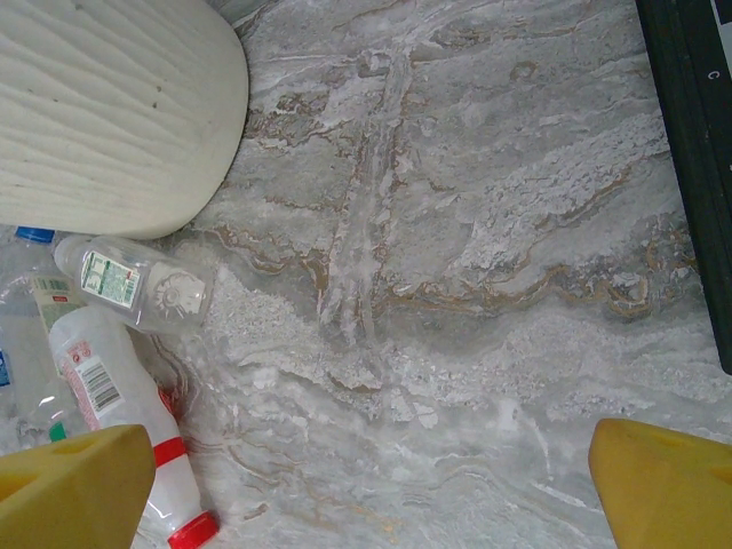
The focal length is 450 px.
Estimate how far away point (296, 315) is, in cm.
31.4
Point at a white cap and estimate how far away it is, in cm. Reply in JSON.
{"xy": [70, 251], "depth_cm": 37.4}
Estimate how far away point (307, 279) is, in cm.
31.4
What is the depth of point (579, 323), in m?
0.225
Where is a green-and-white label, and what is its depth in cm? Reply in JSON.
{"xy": [108, 279], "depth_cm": 33.3}
